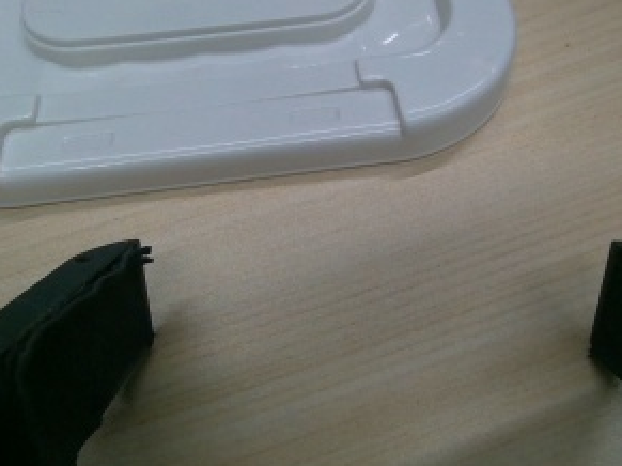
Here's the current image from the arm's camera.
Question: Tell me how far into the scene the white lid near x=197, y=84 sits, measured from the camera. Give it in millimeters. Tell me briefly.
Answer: It's roughly 116mm from the lens.

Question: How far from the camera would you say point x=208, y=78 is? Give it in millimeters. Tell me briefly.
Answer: Looks like 123mm.

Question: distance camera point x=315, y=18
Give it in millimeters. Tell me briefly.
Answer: That's 123mm.

